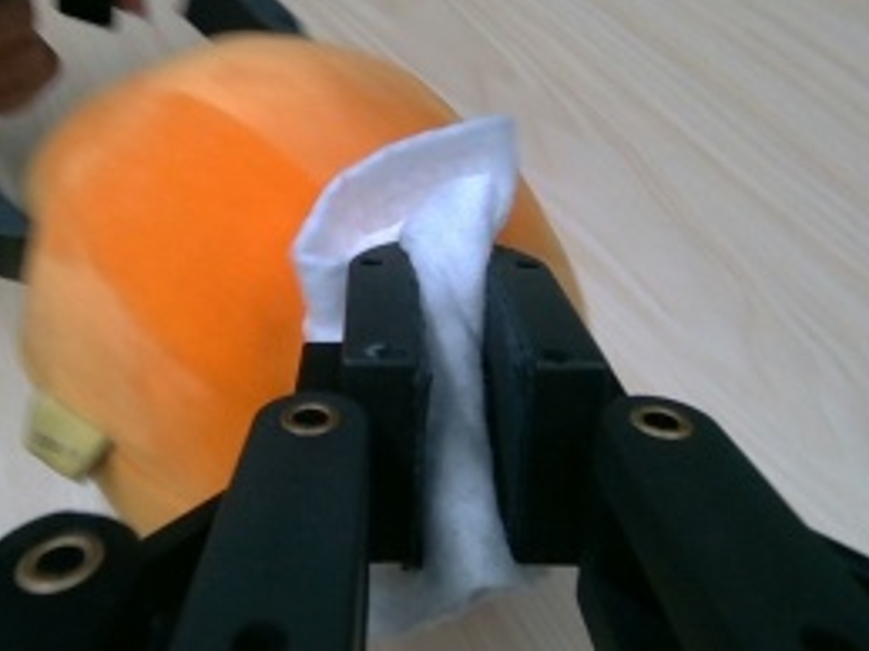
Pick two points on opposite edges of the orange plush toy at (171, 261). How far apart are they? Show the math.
True size ≈ 8.7 cm
Opposite edges: (51, 461), (305, 42)
Size in pixels = sqrt((305 - 51)^2 + (461 - 42)^2) = 490 px
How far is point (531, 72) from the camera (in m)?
0.30
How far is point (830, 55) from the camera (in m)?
0.29
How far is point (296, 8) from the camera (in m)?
0.34
